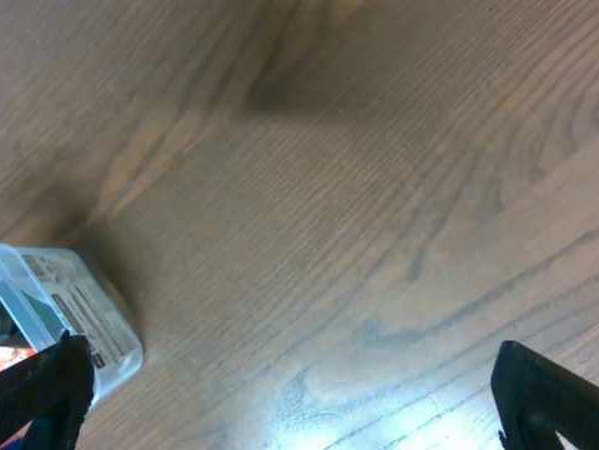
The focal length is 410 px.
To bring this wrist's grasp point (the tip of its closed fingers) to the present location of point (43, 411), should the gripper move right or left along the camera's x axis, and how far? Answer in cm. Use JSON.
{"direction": "left", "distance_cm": 4.8}

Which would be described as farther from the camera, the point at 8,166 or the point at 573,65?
the point at 8,166

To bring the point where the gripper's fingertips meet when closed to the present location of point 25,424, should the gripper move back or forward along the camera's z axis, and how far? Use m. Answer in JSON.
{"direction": "back", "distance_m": 0.022}

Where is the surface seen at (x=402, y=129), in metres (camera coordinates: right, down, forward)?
(0.073, -0.067, 0.287)

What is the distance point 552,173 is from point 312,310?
189 mm

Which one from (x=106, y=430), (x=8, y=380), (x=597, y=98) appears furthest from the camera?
(x=106, y=430)

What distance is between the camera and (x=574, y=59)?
0.276 metres

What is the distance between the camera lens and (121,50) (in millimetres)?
309

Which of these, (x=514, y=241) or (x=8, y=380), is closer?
(x=8, y=380)

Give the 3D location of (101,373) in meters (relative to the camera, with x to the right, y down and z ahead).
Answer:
(-0.119, 0.089, 0.241)

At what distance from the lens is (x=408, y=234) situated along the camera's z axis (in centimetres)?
28.4

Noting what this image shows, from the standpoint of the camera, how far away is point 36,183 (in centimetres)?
31.3

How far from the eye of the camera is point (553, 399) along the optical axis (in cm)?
7.6

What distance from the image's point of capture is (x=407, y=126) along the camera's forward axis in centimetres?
28.6

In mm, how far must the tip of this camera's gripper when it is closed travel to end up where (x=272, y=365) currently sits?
208

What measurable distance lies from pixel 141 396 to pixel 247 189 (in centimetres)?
17.4

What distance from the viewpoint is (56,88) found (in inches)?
12.32

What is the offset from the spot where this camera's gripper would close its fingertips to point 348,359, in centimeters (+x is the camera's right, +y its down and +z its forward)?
(3.7, 6.0, 19.1)

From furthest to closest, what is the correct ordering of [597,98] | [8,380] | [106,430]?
[106,430] → [597,98] → [8,380]

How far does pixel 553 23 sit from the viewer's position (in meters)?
0.278

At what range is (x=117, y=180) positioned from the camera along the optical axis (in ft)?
1.005

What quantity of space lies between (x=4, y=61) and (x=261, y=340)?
30.1 cm

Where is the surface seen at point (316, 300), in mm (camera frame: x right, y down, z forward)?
(12, 54, 290)

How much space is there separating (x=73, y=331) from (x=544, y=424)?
24.1 cm

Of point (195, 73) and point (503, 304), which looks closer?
point (503, 304)

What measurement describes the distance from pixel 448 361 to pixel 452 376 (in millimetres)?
10

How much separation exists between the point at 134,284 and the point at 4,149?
154 mm
